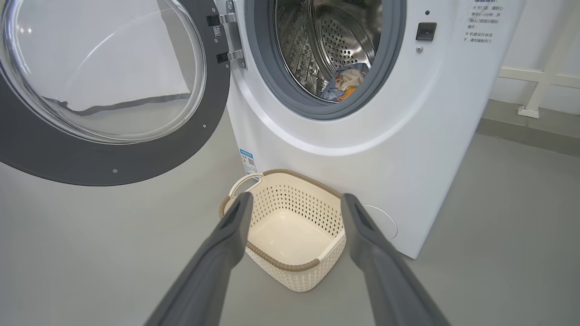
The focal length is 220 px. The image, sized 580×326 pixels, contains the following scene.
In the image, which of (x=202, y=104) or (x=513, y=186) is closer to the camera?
(x=202, y=104)

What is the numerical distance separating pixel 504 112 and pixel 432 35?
2.648ft

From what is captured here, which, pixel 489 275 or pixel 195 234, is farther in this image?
pixel 195 234

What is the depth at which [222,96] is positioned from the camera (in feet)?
1.690

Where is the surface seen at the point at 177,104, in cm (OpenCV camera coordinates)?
(-23.2, -11.8, 45.6)

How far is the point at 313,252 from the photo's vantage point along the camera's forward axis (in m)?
0.529

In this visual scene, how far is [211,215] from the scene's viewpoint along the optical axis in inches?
26.03

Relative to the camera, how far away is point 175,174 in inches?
33.49

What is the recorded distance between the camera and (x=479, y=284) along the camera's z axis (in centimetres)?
42.4

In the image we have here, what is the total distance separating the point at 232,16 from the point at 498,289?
771mm

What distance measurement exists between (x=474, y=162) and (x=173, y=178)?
3.495ft

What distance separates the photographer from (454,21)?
246 millimetres

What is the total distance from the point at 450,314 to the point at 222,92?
64.1cm

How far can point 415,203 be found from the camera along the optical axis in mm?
393

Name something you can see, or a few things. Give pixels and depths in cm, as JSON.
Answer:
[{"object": "basket", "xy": [290, 236], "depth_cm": 57.5}, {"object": "steel drum", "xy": [331, 41], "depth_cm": 64.2}]

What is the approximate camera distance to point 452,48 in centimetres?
25.5

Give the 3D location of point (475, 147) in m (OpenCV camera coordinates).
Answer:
(0.669, -0.049, 0.780)

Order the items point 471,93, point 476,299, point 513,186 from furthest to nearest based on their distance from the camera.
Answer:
point 513,186, point 476,299, point 471,93
